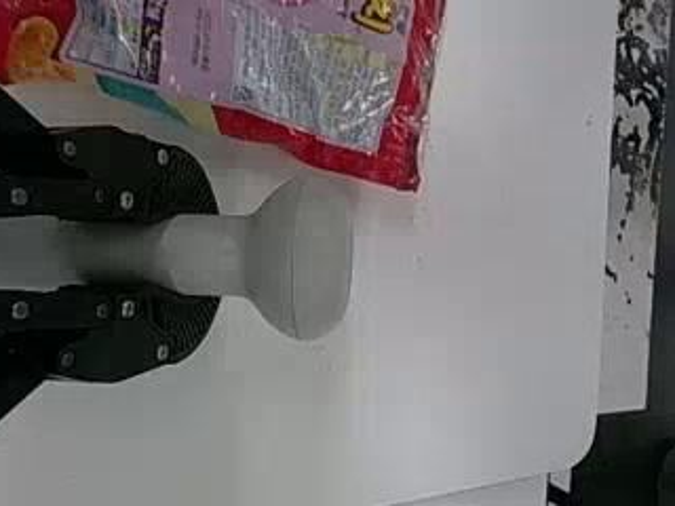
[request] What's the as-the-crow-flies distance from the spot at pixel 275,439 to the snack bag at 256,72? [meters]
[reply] 0.220 meters.
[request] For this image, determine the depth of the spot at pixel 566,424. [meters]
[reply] 0.402 meters.
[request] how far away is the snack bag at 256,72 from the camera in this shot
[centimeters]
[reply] 24.9 centimeters.
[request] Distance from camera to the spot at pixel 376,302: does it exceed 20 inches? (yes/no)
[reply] No.
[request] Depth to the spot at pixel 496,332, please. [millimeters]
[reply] 367 millimeters.
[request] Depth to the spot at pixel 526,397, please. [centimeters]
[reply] 38.1 centimeters.
